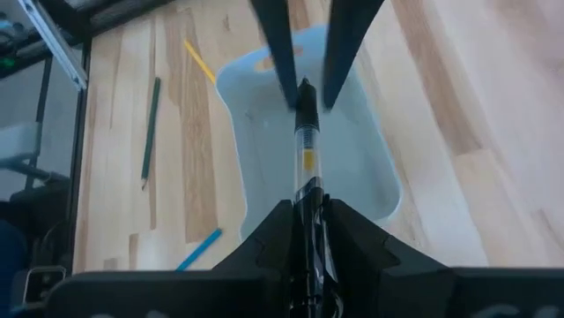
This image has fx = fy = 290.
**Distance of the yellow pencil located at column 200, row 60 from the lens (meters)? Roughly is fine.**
0.42 m

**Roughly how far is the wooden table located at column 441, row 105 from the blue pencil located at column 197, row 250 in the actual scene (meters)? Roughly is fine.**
0.32 m

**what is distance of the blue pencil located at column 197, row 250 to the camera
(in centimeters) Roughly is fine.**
34 cm

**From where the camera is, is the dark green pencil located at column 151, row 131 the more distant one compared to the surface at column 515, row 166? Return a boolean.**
true

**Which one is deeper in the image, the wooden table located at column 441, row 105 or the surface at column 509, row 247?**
the wooden table located at column 441, row 105

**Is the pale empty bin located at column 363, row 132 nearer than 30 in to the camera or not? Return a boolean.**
true

